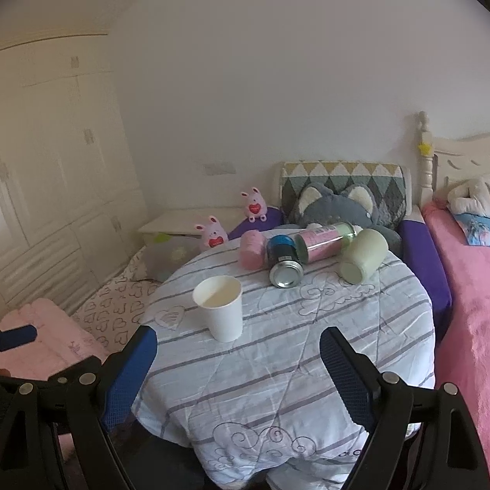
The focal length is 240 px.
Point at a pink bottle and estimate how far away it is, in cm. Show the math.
Location: (253, 241)
Endpoints: (251, 270), (254, 229)
Size in pixels = sqrt((254 - 251)**2 + (270 - 229)**2) = 41 px
True size ~ 9.2 cm
Depth = focal length * true size / size in pixels = 240 * 9.2 / 41 = 53.9 cm
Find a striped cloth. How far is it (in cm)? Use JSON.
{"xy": [255, 402], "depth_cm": 26.7}
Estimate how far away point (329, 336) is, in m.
0.104
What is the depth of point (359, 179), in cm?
101.5
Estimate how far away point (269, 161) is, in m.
1.396
